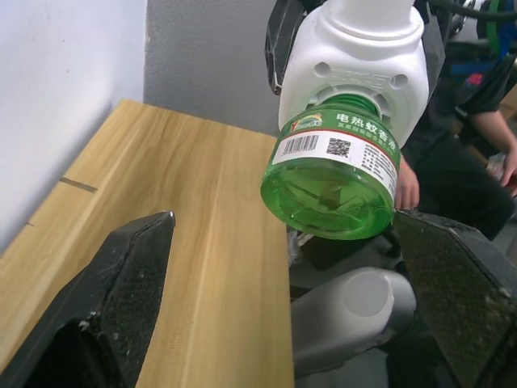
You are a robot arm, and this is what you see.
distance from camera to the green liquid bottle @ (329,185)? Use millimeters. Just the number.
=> 94
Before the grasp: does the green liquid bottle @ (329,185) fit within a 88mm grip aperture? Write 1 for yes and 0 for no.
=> 1
